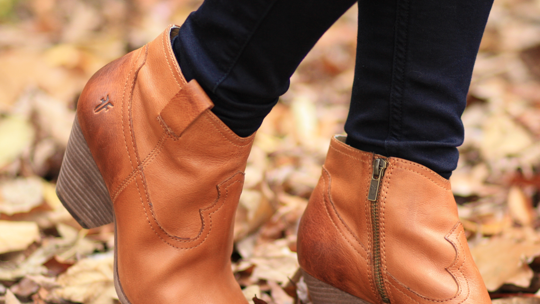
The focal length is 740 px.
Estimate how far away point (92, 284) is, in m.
0.71
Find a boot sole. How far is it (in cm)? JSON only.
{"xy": [100, 211], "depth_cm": 63.6}
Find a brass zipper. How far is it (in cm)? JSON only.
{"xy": [376, 225], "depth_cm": 61.2}
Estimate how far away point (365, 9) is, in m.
0.58
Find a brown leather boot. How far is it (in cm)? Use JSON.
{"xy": [166, 203], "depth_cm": 58.2}
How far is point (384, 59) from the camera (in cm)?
58.1
